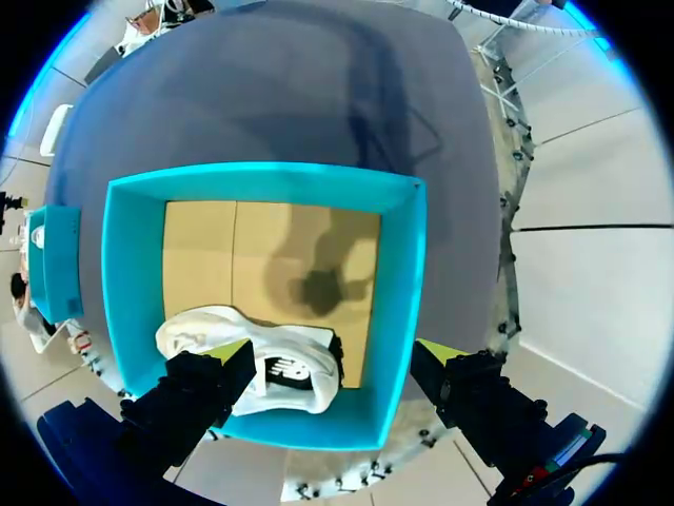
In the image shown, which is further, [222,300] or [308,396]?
[222,300]

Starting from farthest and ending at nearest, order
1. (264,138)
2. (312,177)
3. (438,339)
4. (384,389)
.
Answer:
(438,339) → (264,138) → (384,389) → (312,177)

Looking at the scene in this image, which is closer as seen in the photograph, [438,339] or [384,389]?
[384,389]

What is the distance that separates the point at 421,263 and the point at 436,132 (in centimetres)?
27.9

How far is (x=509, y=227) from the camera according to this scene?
1063mm

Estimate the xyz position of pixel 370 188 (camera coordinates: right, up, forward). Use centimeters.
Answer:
(3.3, 6.5, 19.9)

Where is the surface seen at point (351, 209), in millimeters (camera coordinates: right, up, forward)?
(23, 69, 309)

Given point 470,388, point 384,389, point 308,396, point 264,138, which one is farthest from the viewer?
point 264,138

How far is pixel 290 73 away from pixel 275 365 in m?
0.483

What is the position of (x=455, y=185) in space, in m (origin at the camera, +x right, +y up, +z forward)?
(0.201, 0.122, 0.318)

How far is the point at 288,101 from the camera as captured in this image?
300 millimetres

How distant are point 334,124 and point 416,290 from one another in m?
0.277

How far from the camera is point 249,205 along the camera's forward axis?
306 mm

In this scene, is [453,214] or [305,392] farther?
[453,214]

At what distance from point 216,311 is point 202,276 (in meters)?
0.060

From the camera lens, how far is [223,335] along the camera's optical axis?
0.253m

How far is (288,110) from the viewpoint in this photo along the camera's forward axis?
301 mm

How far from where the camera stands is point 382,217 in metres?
0.308

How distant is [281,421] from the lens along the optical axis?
226 millimetres

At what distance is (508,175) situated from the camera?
41.87 inches

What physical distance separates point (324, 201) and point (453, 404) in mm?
261

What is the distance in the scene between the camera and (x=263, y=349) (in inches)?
8.99

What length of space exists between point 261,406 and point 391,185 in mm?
286
